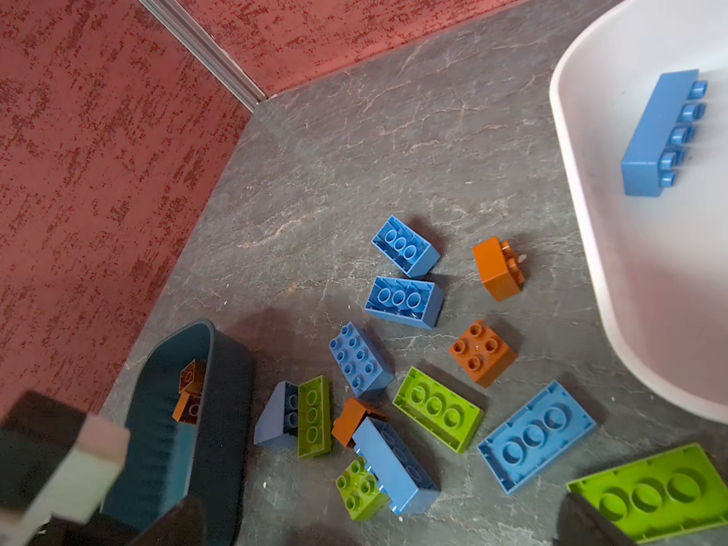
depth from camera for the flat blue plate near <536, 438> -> 22.0 centimeters
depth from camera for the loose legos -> 31.1 centimeters
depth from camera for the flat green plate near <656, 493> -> 17.5 centimeters
